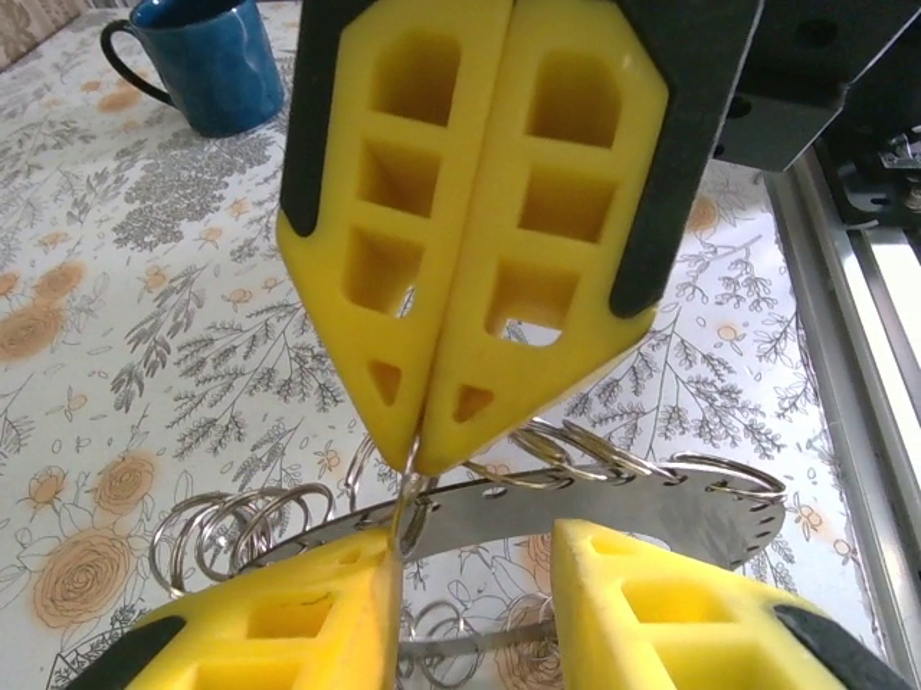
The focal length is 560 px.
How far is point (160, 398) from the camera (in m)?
0.29
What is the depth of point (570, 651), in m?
0.08
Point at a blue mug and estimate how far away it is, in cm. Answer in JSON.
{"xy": [209, 51], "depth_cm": 38.9}
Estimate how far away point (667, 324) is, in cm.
28.6
